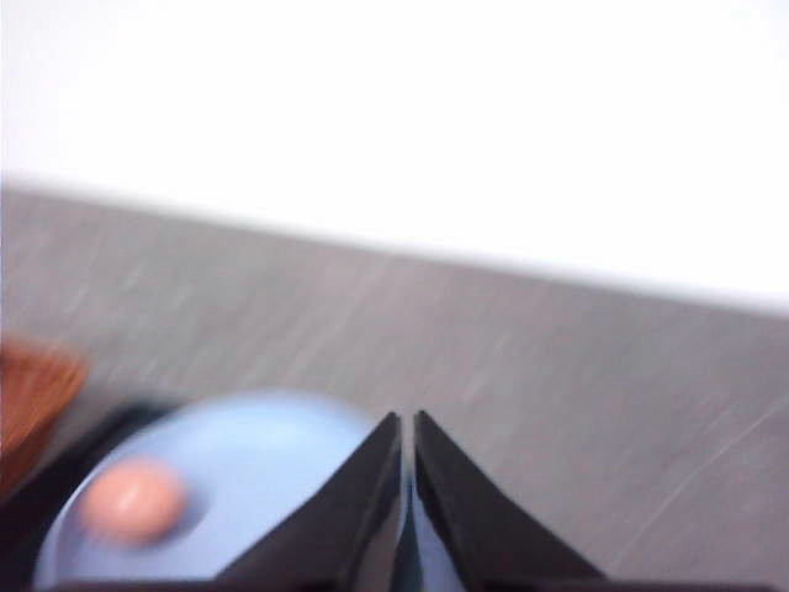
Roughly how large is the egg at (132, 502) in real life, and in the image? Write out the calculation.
True size ≈ 4.9 cm
Endpoints: (127, 545), (138, 458)
Apparent size = √((138 − 127)² + (545 − 458)²) = 88 px
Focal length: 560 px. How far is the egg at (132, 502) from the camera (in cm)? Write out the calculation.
Depth = focal length × true size / apparent size = 560 × 4.9 / 88 = 31.2 cm
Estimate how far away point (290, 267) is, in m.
0.688
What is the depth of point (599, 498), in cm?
39.7
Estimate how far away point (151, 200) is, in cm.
80.9
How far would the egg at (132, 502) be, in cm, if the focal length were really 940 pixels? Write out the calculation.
Depth = focal length × true size / apparent size = 940 × 4.9 / 88 = 52.3 cm
